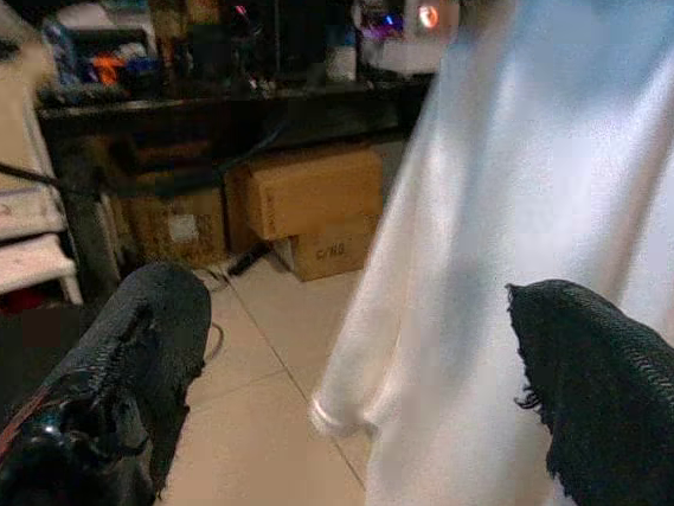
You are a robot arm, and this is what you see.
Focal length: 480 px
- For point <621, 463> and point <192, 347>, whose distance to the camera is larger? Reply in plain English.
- Of the two, point <621, 463> and point <192, 347>, the farther is point <192, 347>.
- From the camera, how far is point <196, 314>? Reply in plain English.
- In camera coordinates, point <196, 314> has a depth of 9.8 cm.
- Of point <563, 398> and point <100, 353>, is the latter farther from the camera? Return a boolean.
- false
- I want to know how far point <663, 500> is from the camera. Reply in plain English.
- Looking through the camera, point <663, 500> is about 6.2 cm away.
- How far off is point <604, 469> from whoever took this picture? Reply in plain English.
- The range from the camera to point <604, 469> is 7.4 cm.
